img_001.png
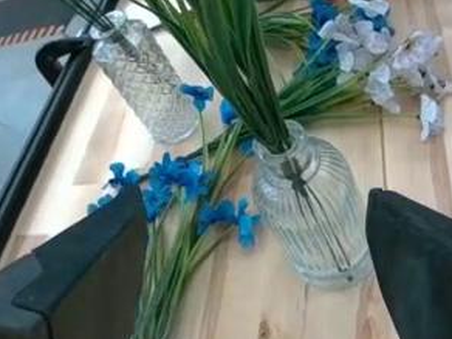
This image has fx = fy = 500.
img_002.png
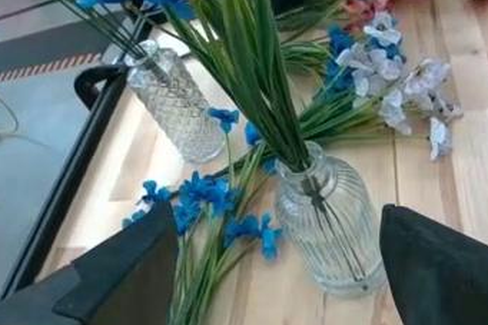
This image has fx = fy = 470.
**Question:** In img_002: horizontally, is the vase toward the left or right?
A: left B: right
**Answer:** B

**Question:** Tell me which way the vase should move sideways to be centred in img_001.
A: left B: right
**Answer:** A

